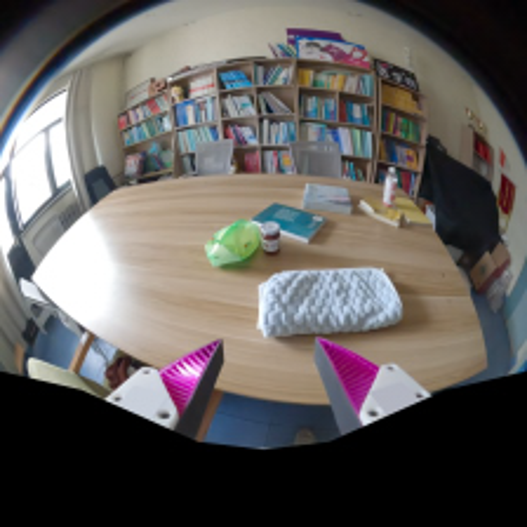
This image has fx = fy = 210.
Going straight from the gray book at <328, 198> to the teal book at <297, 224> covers 9.4 inches.
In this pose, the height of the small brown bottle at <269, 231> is 3.6 inches.
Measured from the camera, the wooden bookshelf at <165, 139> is 82.1 inches away.
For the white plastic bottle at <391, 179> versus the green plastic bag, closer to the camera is the green plastic bag.
